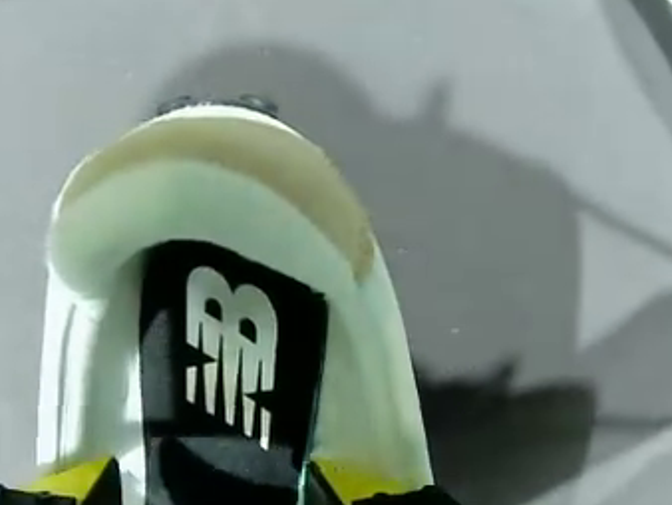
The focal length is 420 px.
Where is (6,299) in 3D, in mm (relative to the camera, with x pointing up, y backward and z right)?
(-17, -142, -141)

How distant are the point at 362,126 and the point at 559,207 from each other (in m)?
0.110

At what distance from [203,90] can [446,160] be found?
0.352 ft

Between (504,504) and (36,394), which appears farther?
(504,504)

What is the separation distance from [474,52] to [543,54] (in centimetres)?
5.1

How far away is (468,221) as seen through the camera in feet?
0.604

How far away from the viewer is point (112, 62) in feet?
0.499

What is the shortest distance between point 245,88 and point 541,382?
19.9cm

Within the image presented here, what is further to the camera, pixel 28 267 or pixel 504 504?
pixel 504 504

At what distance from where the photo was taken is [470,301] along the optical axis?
0.606ft

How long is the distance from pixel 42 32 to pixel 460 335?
240mm

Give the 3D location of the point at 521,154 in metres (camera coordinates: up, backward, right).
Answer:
(0.050, -0.191, 0.094)

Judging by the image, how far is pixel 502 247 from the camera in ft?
0.618

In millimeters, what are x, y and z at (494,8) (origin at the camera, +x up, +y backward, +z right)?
(132, -191, 94)

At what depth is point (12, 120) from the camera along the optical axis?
142mm

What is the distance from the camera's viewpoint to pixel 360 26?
0.574 feet

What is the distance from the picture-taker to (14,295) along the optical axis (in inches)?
5.61

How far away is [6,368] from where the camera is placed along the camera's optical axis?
0.141 metres

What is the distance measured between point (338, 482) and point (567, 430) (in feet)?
0.596

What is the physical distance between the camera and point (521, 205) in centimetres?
19.1

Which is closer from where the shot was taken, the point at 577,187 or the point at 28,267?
the point at 28,267
